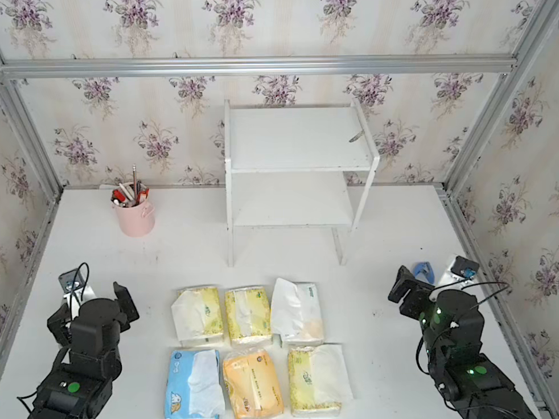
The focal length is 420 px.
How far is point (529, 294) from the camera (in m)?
0.964
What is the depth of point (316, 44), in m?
0.960
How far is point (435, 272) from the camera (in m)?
1.041
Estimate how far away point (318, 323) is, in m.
0.904
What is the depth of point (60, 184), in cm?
123.9
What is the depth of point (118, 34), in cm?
92.7
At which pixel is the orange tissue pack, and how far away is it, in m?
(251, 377), 0.841 m
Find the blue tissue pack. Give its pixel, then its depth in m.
(194, 391), 0.796 m
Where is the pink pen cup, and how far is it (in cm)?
(139, 219), 105.7 cm
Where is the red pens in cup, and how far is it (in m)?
(127, 195), 1.071 m
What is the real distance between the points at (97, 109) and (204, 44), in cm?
32.9
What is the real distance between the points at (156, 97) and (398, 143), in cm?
67.6
